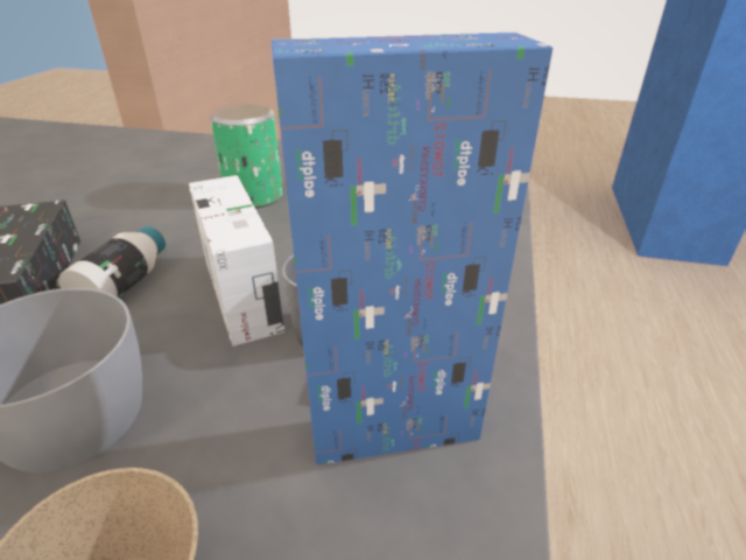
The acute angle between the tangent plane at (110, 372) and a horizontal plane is 88 degrees.
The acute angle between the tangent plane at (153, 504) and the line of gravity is 27 degrees.
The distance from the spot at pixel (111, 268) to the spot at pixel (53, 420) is 18.6 cm.
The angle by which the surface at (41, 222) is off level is 0 degrees.
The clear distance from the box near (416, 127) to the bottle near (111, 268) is 22.3 cm.
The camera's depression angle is 35 degrees.
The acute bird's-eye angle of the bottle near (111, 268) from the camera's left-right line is 73 degrees.
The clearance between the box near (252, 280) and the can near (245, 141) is 11.0 cm.
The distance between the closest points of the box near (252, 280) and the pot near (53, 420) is 6.5 cm.
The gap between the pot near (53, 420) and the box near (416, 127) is 11.5 cm.
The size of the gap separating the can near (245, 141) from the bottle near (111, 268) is 12.7 cm.
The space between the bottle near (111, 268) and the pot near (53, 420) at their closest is 5.8 cm.
